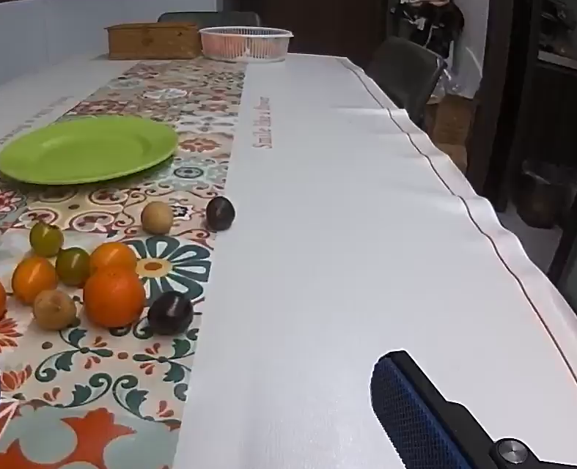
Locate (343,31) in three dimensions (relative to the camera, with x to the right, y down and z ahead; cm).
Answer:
(36.9, -117.7, 247.9)

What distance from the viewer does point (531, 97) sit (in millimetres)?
1832

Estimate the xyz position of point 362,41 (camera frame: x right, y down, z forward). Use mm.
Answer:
(484, -1129, 2510)

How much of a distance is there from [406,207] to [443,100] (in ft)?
5.79

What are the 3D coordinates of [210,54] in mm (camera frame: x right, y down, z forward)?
(-202, -497, 1168)

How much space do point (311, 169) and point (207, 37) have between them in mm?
812

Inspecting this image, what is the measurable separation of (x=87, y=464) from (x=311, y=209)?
31.1 centimetres

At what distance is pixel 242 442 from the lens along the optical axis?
0.21 metres

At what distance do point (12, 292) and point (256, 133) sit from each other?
0.41m

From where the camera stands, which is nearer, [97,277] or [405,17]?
[97,277]

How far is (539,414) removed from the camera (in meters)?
0.24

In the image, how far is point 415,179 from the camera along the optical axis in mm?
530

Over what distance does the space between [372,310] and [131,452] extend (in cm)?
18.9

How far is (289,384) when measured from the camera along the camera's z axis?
0.25 m

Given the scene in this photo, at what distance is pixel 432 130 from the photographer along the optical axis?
208.3cm

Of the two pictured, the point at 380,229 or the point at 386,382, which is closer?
the point at 386,382

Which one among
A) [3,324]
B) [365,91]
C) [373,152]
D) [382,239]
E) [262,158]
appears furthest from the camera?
[365,91]

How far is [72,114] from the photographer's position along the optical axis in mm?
675

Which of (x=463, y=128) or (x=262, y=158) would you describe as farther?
(x=463, y=128)

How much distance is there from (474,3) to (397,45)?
52.67 inches

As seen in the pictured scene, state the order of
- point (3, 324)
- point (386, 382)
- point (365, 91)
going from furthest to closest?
point (365, 91), point (3, 324), point (386, 382)

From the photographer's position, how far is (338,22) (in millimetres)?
2453

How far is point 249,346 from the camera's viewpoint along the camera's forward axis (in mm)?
275
